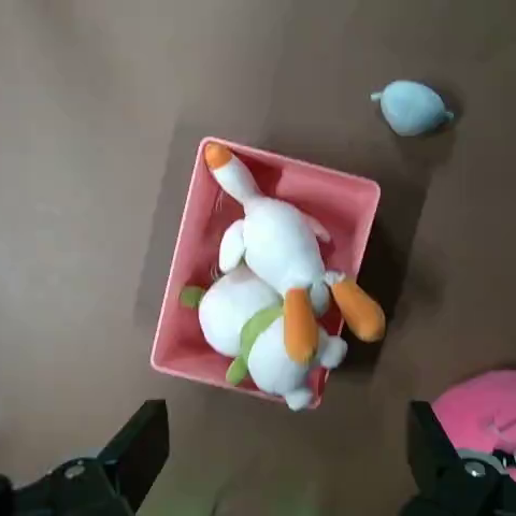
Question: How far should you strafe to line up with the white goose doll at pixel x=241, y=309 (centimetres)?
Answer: Left by 8.8 cm

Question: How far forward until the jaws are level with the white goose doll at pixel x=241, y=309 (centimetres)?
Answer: 39.2 cm

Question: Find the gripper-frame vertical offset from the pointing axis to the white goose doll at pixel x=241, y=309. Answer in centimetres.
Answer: Down by 5.6 cm

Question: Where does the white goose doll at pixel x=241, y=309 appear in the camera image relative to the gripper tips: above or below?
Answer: Above

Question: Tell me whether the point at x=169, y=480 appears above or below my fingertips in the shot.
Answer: Below

